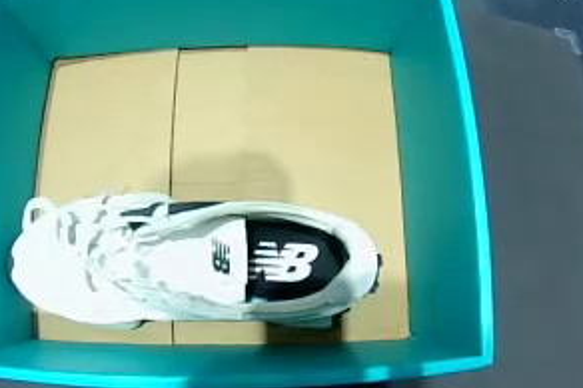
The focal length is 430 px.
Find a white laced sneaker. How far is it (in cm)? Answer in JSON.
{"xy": [196, 259], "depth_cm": 26.7}
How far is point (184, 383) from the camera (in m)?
0.219
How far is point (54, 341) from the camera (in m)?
0.329
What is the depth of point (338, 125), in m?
0.384
